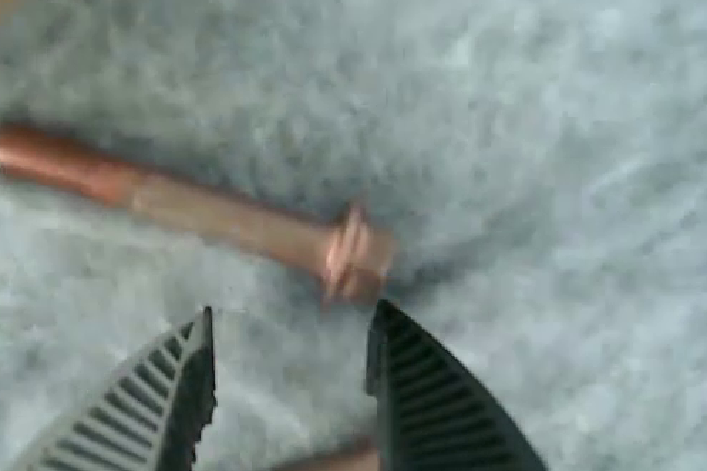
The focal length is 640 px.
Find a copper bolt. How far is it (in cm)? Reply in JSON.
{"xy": [188, 207], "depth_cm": 12.9}
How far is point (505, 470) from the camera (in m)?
0.089
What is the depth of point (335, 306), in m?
0.136
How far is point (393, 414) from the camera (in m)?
0.100
